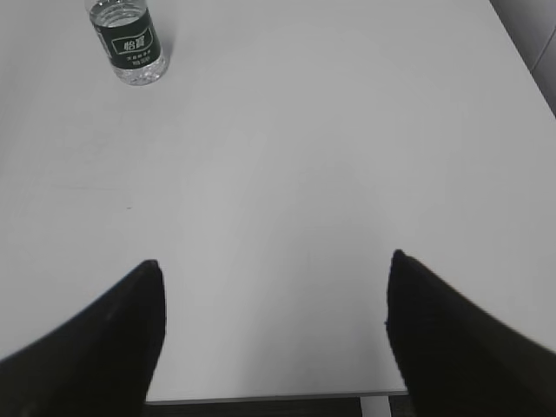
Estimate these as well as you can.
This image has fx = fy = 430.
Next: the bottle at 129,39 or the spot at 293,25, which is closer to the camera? The bottle at 129,39 is nearer the lens.
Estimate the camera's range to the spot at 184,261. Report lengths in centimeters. 36.1 centimeters from the camera.
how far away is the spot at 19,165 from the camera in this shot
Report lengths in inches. Depth: 16.9 inches.
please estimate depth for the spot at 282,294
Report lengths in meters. It's roughly 0.341 meters from the lens.
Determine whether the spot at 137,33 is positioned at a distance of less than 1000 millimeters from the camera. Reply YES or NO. YES.
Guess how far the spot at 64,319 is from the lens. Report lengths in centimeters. 33.6 centimeters from the camera.
